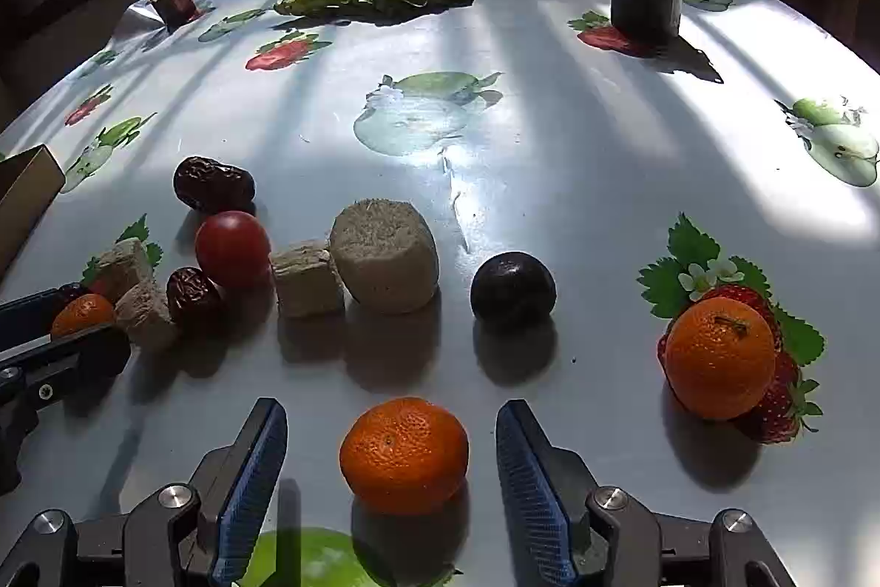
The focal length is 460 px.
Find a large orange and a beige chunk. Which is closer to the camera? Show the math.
Large orange: pixel (405, 454), depth ~ 10.0 cm
Beige chunk: pixel (381, 243), depth ~ 13.7 cm
Comparison: 10.0 < 13.7
Closer to the camera: large orange
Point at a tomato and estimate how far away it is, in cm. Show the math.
Location: (233, 247)
Endpoints: (229, 288), (235, 211)
Apparent span = sqrt((235 - 229)**2 + (288 - 211)**2) = 77 px
Real span ~ 2.9 cm
Distance = focal length * real span / apparent span = 460 * 2.9 / 77 = 17.3 cm
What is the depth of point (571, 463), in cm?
8.6
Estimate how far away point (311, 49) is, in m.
0.33
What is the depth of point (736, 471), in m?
0.10
